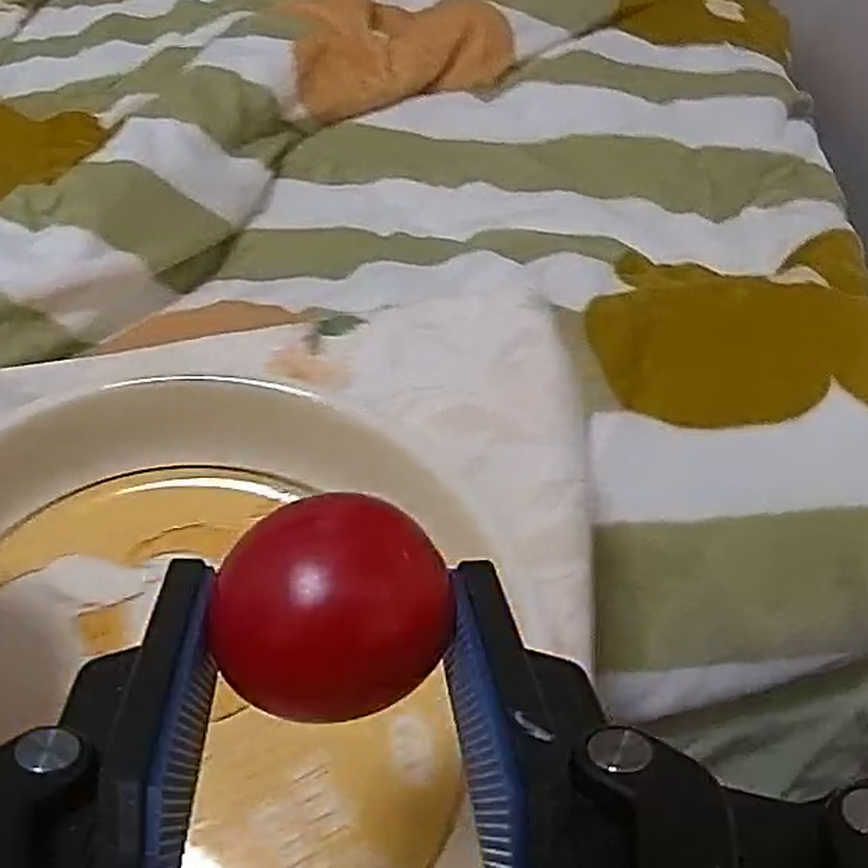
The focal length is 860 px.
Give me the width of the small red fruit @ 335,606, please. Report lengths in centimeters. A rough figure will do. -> My estimate is 3 cm.
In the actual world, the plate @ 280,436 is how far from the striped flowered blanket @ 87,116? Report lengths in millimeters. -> Approximately 587 mm.
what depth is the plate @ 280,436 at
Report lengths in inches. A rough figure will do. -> I'd estimate 10 in.
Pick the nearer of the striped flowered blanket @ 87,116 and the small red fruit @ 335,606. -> the small red fruit
